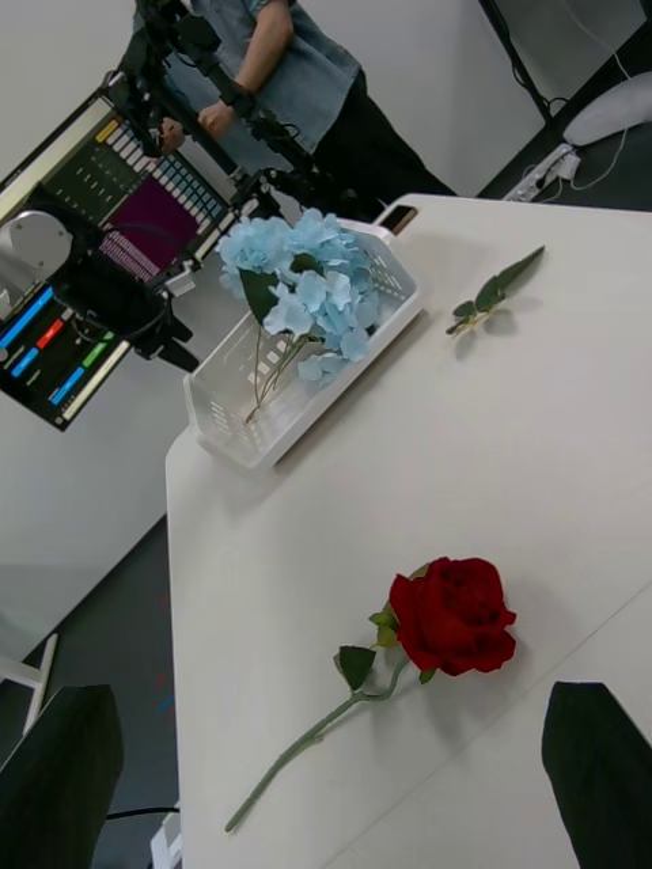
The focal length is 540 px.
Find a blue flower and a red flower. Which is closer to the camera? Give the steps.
Blue flower: at (292, 315), depth ≈ 65.0 cm
Red flower: at (451, 617), depth ≈ 33.6 cm
Compare the depths: 33.6 < 65.0
Closer: red flower
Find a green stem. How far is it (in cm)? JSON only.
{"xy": [309, 737], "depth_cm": 44.0}
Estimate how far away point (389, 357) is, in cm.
71.0
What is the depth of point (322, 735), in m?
0.433
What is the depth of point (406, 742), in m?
0.380
